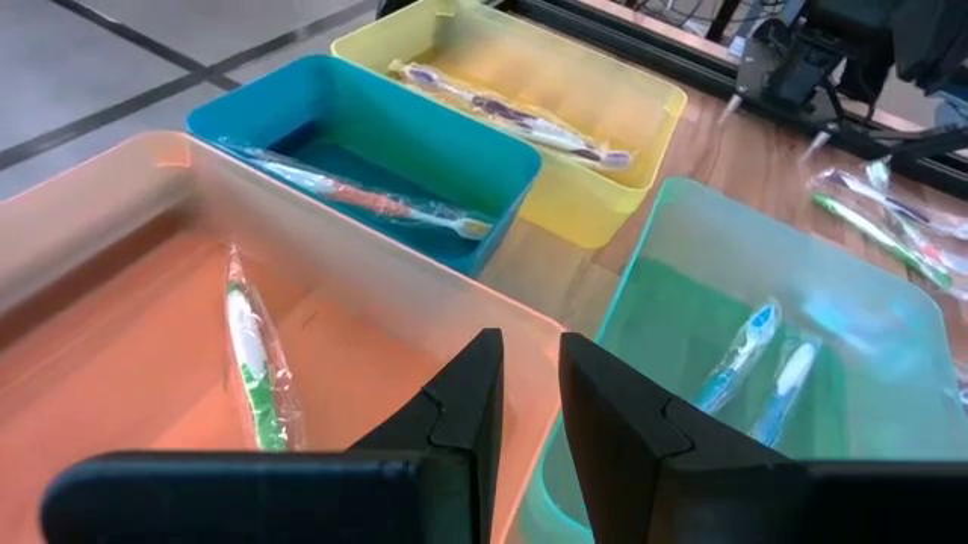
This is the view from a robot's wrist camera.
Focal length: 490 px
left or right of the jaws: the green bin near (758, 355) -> right
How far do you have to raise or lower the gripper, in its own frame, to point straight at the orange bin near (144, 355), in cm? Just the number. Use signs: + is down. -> 7.0
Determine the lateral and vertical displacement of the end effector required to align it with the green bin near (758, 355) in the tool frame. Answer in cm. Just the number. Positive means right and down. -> (17.5, 10.9)
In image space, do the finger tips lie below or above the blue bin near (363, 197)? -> below
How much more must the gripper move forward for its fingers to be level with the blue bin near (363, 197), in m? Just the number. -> 0.233
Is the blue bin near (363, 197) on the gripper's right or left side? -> left
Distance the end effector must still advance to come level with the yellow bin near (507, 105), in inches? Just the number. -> 15.4
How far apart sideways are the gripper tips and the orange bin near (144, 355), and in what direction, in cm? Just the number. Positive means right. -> -18.9
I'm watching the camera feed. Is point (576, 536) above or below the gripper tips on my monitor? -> below
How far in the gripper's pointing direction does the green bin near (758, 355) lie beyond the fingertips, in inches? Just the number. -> 7.8
